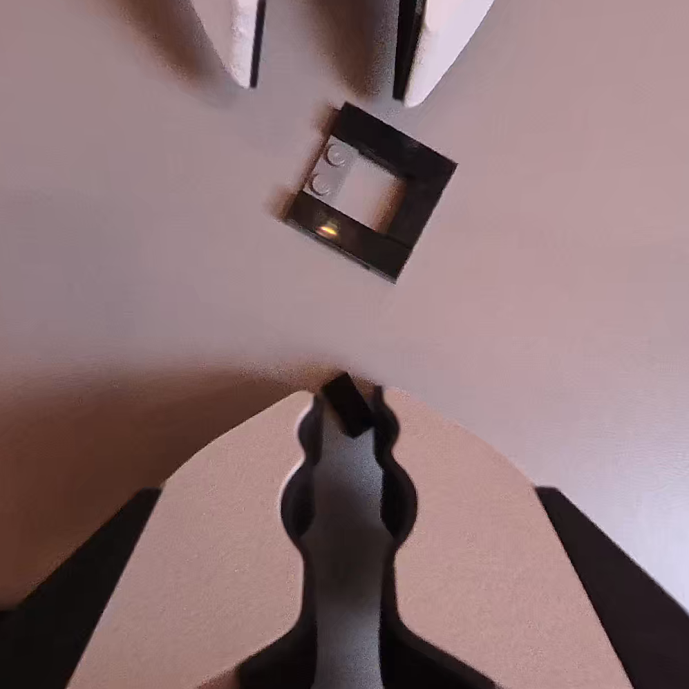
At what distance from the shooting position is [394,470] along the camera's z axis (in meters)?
0.10

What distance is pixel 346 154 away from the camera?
15.3cm

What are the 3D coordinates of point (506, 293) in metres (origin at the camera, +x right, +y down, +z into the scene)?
(0.042, -0.011, 0.149)

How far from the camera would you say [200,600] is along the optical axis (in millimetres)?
70

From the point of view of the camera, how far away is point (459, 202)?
0.15 meters

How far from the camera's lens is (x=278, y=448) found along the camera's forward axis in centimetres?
10.4

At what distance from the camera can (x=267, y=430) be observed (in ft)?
0.36

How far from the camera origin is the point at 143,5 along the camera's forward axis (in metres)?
0.16

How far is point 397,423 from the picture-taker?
0.11 meters

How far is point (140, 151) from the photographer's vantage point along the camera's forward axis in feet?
0.51
